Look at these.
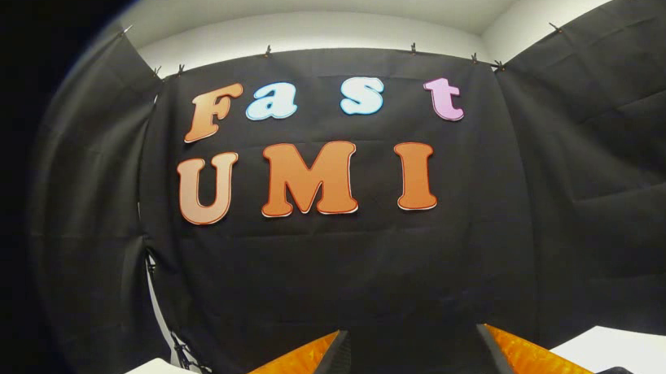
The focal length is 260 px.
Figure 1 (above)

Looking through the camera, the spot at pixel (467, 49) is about 156.7 cm away.
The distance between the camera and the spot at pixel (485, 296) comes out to 99.3 cm.
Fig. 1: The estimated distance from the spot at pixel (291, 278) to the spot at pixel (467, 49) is 209.9 cm.
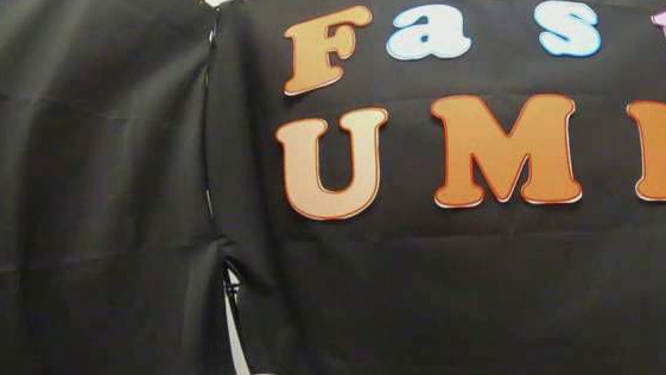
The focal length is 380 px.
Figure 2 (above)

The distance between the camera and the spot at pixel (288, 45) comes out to 124.5 cm.
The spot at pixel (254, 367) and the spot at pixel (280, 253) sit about 57.4 cm from each other.
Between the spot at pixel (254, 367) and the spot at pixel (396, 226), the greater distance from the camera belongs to the spot at pixel (254, 367).
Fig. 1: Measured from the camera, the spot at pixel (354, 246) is 109.7 cm away.
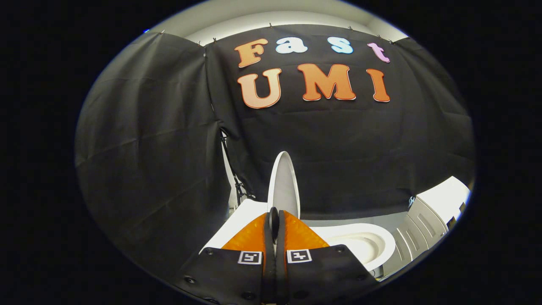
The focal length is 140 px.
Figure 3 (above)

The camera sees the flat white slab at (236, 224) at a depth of 45.8 cm.
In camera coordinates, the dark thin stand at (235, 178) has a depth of 155.5 cm.
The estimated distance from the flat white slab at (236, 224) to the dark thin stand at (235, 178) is 114.3 cm.
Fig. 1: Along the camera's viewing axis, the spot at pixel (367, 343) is 102.7 cm out.
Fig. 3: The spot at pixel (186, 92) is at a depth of 71.2 cm.
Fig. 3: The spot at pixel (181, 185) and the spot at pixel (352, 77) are 157.3 cm apart.
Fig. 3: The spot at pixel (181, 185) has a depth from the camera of 77.5 cm.
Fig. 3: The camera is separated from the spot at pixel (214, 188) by 118.7 cm.
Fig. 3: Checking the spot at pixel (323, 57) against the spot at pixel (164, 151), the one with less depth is the spot at pixel (164, 151).
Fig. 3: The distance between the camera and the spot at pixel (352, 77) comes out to 75.7 cm.
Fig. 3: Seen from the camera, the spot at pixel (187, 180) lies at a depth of 84.1 cm.
